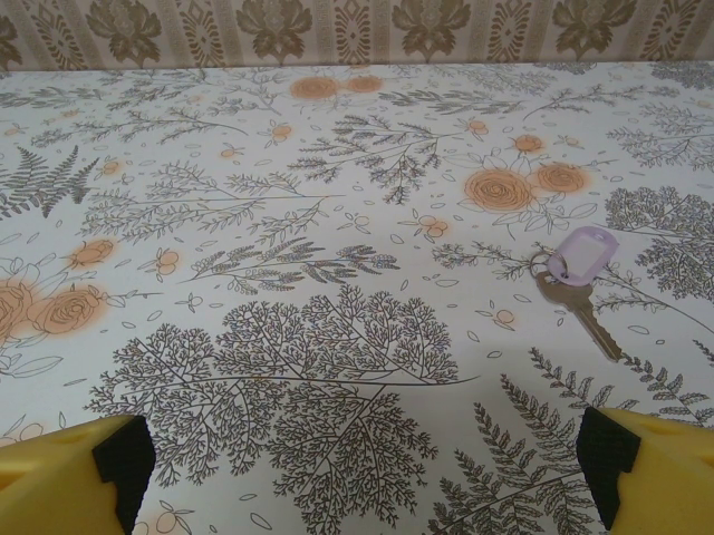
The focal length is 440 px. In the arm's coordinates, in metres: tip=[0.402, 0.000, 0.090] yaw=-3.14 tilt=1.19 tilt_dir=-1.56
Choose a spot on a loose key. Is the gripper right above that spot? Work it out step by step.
Loose key: at (586, 318)
Where the gripper would land: (373, 521)
Gap right in the image ≈ 0.101 m
Gap up in the image ≈ 0.080 m
Image right, in the arm's axes = (cos(yaw), sin(yaw)) = (cos(-3.14), sin(-3.14)) = (-1.000, -0.002)
Image up, in the arm's axes = (-sin(yaw), cos(yaw)) = (0.002, -1.000)
Move = gap right * image right + gap up * image up = 0.101 * (-1.000, -0.002) + 0.080 * (0.002, -1.000) = (-0.101, -0.080) m
Goal = tip + move = (0.402, 0.000) + (-0.101, -0.080) = (0.301, -0.080) m
Distance to move = sqrt((-0.101)^2 + (-0.080)^2) = 0.129 m
Lined up (within 0.02 m)? 0.129 >= 0.02, so no
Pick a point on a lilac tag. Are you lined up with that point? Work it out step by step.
Lilac tag: at (582, 260)
Where the gripper would land: (373, 521)
Gap right in the image ≈ 0.111 m
Gap up in the image ≈ 0.114 m
Image right, in the arm's axes = (cos(yaw), sin(yaw)) = (cos(-3.14), sin(-3.14)) = (-1.000, -0.002)
Image up, in the arm's axes = (-sin(yaw), cos(yaw)) = (0.002, -1.000)
Move = gap right * image right + gap up * image up = 0.111 * (-1.000, -0.002) + 0.114 * (0.002, -1.000) = (-0.111, -0.114) m
Goal = tip + move = (0.402, 0.000) + (-0.111, -0.114) = (0.291, -0.114) m
Distance to move = sqrt((-0.111)^2 + (-0.114)^2) = 0.159 m
Lined up (within 0.02 m)? 0.159 >= 0.02, so no
